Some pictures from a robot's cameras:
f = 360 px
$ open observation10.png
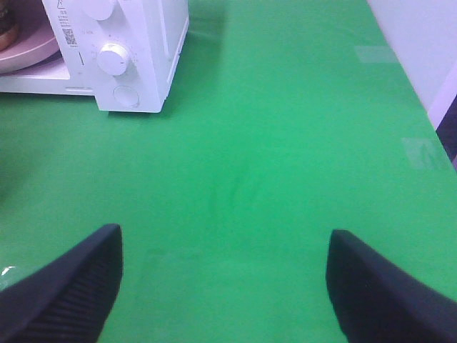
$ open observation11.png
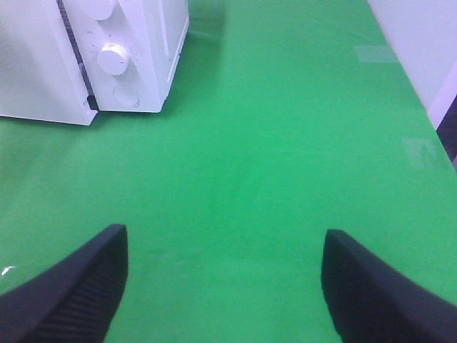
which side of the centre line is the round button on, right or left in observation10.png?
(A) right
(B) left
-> B
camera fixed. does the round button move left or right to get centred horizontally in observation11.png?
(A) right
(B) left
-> A
